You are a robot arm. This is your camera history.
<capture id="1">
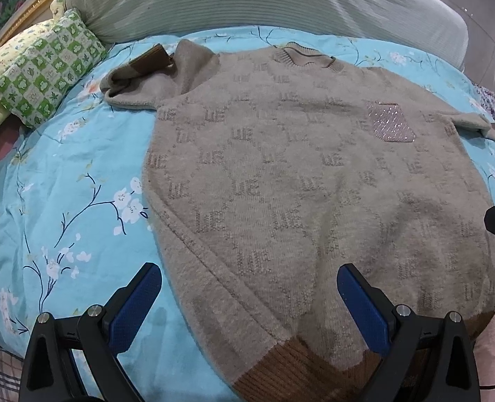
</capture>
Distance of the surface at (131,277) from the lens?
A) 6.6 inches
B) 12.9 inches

A) 6.6 inches

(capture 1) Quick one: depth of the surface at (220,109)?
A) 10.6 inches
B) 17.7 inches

A) 10.6 inches

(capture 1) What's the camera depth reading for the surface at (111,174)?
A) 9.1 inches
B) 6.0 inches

A) 9.1 inches

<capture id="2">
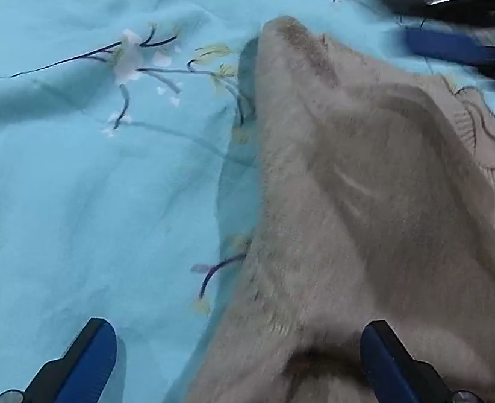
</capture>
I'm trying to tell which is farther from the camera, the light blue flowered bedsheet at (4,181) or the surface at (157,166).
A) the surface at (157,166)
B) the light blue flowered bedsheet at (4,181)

A) the surface at (157,166)

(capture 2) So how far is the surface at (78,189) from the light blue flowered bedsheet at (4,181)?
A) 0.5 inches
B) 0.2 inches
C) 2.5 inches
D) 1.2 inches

D) 1.2 inches

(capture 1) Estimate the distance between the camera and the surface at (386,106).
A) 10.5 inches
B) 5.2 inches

A) 10.5 inches

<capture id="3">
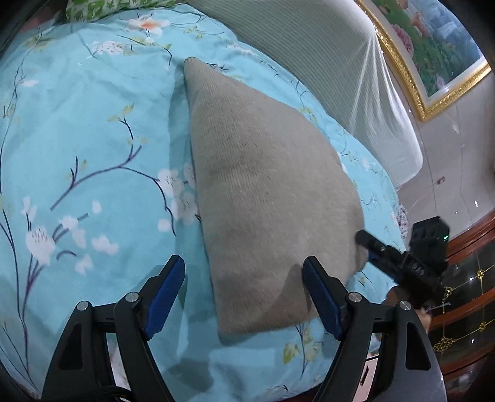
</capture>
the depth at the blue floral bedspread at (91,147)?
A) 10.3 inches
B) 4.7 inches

B) 4.7 inches

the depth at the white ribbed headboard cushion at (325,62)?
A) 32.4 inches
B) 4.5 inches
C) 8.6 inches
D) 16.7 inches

D) 16.7 inches

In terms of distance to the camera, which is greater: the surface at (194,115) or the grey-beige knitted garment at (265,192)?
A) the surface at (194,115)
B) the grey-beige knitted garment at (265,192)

A) the surface at (194,115)

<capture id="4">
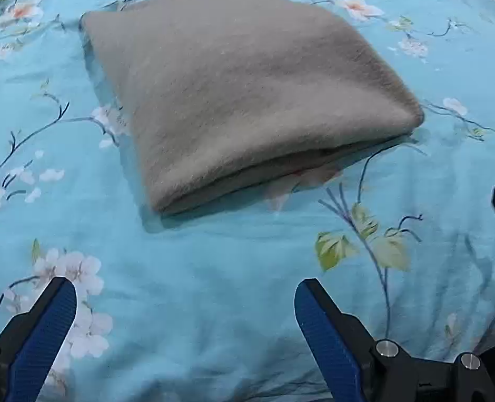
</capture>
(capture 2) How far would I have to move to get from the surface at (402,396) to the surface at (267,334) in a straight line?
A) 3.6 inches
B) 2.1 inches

B) 2.1 inches

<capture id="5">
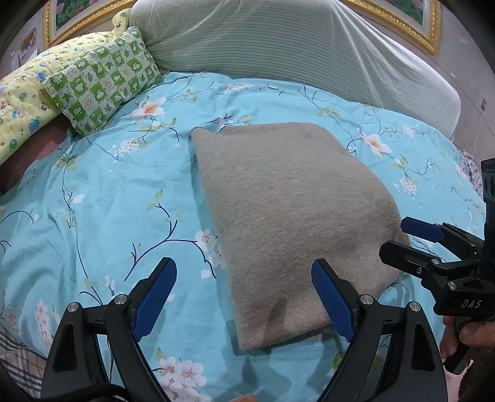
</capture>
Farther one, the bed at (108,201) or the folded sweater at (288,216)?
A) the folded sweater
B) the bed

B) the bed

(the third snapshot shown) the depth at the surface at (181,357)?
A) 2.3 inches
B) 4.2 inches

B) 4.2 inches

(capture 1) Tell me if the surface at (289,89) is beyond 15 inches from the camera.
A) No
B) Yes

A) No

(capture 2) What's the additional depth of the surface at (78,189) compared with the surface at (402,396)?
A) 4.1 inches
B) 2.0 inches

B) 2.0 inches

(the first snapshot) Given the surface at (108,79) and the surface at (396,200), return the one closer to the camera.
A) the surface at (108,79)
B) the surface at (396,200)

B) the surface at (396,200)

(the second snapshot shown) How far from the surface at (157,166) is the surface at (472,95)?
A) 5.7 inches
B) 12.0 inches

B) 12.0 inches

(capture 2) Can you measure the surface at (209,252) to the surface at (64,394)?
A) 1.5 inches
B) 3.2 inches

B) 3.2 inches

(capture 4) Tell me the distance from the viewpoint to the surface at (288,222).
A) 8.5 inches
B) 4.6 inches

A) 8.5 inches

